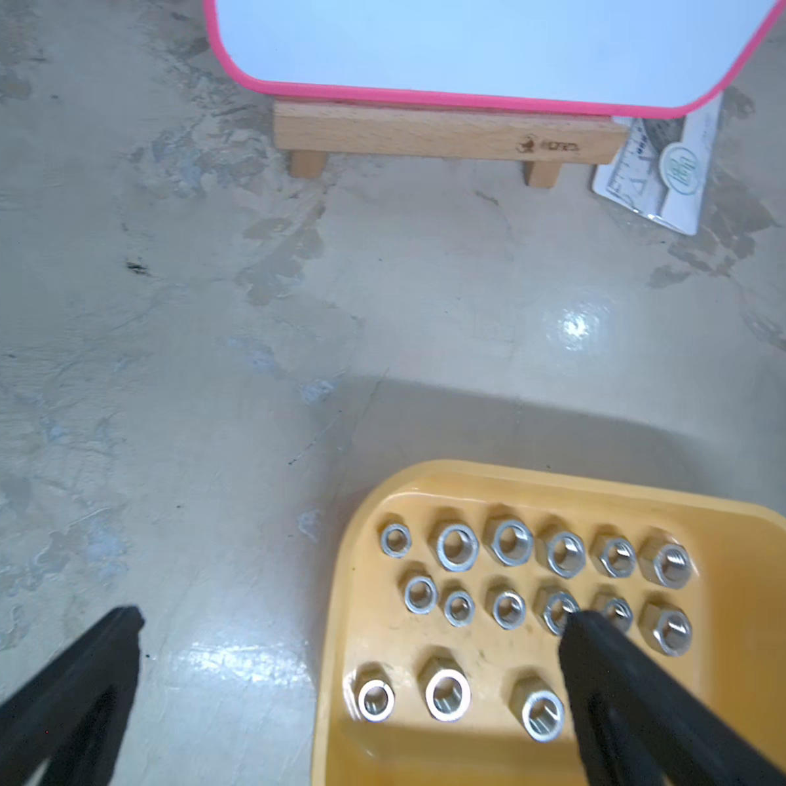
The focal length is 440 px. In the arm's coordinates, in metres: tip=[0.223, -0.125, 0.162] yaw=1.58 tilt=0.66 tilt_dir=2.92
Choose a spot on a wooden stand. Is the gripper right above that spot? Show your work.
Wooden stand: at (315, 126)
Going straight down, the gripper lands at: (313, 530)
Offset right in the picture ≈ -0.005 m
Offset up in the picture ≈ 0.184 m
Picture right, in the arm's axes = (cos(yaw), sin(yaw)) = (cos(1.58), sin(1.58)) = (-0.009, 1.000)
Picture up, in the arm's axes = (-sin(yaw), cos(yaw)) = (-1.000, -0.009)
Move = offset right · picture right + offset up · picture up = -0.005 · (-0.009, 1.000) + 0.184 · (-1.000, -0.009) = (-0.184, -0.007) m
Goal = tip + move = (0.223, -0.125) + (-0.184, -0.007) = (0.039, -0.132) m
Distance to move = √((-0.184)² + (-0.007)²) = 0.184 m
Lined up (within 0.02 m)? 0.184 ≥ 0.02, so no
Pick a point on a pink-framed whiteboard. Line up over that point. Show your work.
Pink-framed whiteboard: at (651, 58)
Going straight down, the gripper lands at: (313, 530)
Offset right in the picture ≈ 0.156 m
Offset up in the picture ≈ 0.214 m
Picture right, in the arm's axes = (cos(yaw), sin(yaw)) = (cos(1.58), sin(1.58)) = (-0.009, 1.000)
Picture up, in the arm's axes = (-sin(yaw), cos(yaw)) = (-1.000, -0.009)
Move = offset right · picture right + offset up · picture up = 0.156 · (-0.009, 1.000) + 0.214 · (-1.000, -0.009) = (-0.215, 0.154) m
Goal = tip + move = (0.223, -0.125) + (-0.215, 0.154) = (0.008, 0.029) m
Distance to move = √((-0.215)² + 0.154²) = 0.264 m
Lined up before the move (within 0.02 m)? 0.264 ≥ 0.02, so no
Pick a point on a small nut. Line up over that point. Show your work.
Small nut: at (664, 623)
Going straight down, the gripper lands at: (313, 530)
Offset right in the picture ≈ 0.207 m
Offset up in the picture ≈ -0.057 m
Picture right, in the arm's axes = (cos(yaw), sin(yaw)) = (cos(1.58), sin(1.58)) = (-0.009, 1.000)
Picture up, in the arm's axes = (-sin(yaw), cos(yaw)) = (-1.000, -0.009)
Move = offset right · picture right + offset up · picture up = 0.207 · (-0.009, 1.000) + (-0.057) · (-1.000, -0.009) = (0.055, 0.208) m
Goal = tip + move = (0.223, -0.125) + (0.055, 0.208) = (0.278, 0.083) m
Distance to move = √(0.055² + 0.208²) = 0.215 m
Lined up before the move (within 0.02 m)? 0.215 ≥ 0.02, so no
